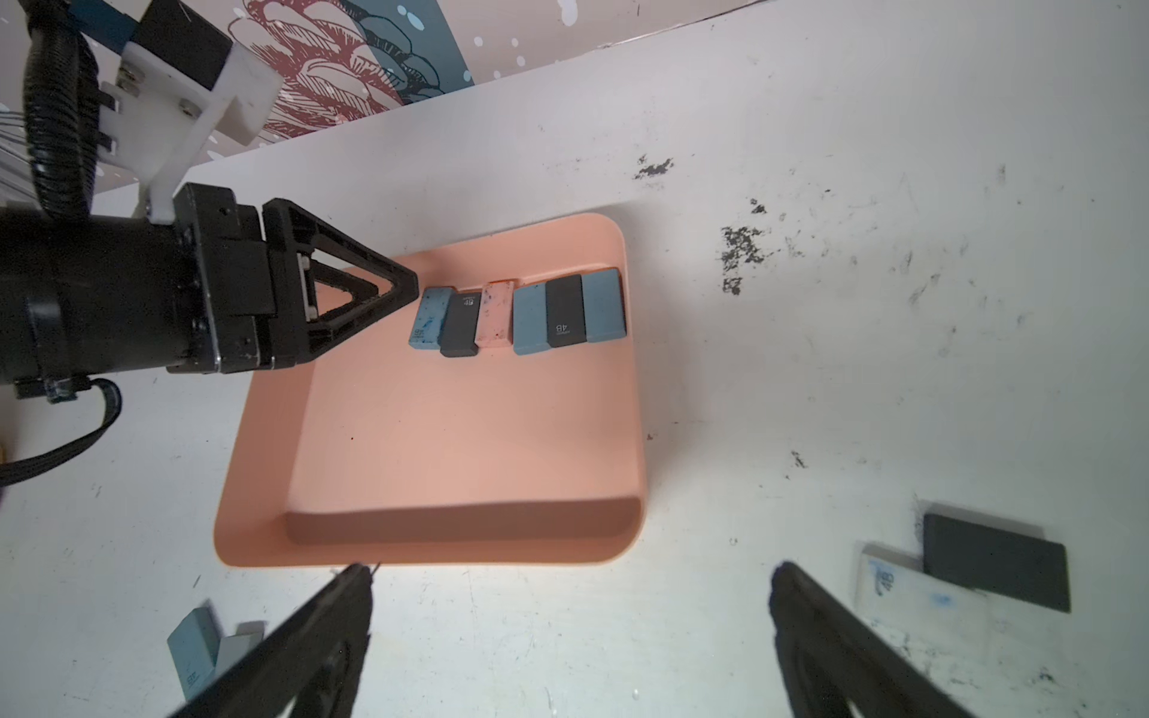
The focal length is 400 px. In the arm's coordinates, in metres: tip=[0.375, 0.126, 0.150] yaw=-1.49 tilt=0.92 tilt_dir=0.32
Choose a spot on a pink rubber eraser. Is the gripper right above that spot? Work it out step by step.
Pink rubber eraser: at (492, 332)
Where the gripper would land: (648, 566)
Offset right in the picture ≈ -0.096 m
Offset up in the picture ≈ 0.133 m
Picture right, in the arm's axes = (cos(yaw), sin(yaw)) = (cos(-1.49), sin(-1.49)) = (0.081, -0.997)
Picture up, in the arm's axes = (-sin(yaw), cos(yaw)) = (0.997, 0.081)
Move = offset right * picture right + offset up * picture up = -0.096 * (0.081, -0.997) + 0.133 * (0.997, 0.081) = (0.125, 0.106) m
Target = tip + move = (0.375, 0.126) + (0.125, 0.106) = (0.500, 0.232) m
Distance to move = sqrt(0.125^2 + 0.106^2) = 0.164 m
Lined up (within 0.02 m)? 0.164 >= 0.02, so no
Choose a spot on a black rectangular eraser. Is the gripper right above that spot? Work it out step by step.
Black rectangular eraser: at (1011, 564)
Where the gripper would land: (648, 566)
Offset right in the picture ≈ 0.153 m
Offset up in the picture ≈ 0.004 m
Picture right, in the arm's axes = (cos(yaw), sin(yaw)) = (cos(-1.49), sin(-1.49)) = (0.081, -0.997)
Picture up, in the arm's axes = (-sin(yaw), cos(yaw)) = (0.997, 0.081)
Move = offset right * picture right + offset up * picture up = 0.153 * (0.081, -0.997) + 0.004 * (0.997, 0.081) = (0.016, -0.152) m
Target = tip + move = (0.375, 0.126) + (0.016, -0.152) = (0.391, -0.026) m
Distance to move = sqrt(0.016^2 + (-0.152)^2) = 0.153 m
Lined up (within 0.02 m)? 0.153 >= 0.02, so no
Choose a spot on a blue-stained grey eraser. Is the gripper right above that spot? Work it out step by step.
Blue-stained grey eraser: at (600, 282)
Where the gripper would land: (648, 566)
Offset right in the picture ≈ -0.019 m
Offset up in the picture ≈ 0.158 m
Picture right, in the arm's axes = (cos(yaw), sin(yaw)) = (cos(-1.49), sin(-1.49)) = (0.081, -0.997)
Picture up, in the arm's axes = (-sin(yaw), cos(yaw)) = (0.997, 0.081)
Move = offset right * picture right + offset up * picture up = -0.019 * (0.081, -0.997) + 0.158 * (0.997, 0.081) = (0.156, 0.032) m
Target = tip + move = (0.375, 0.126) + (0.156, 0.032) = (0.531, 0.158) m
Distance to move = sqrt(0.156^2 + 0.032^2) = 0.159 m
Lined up (within 0.02 m)? 0.159 >= 0.02, so no
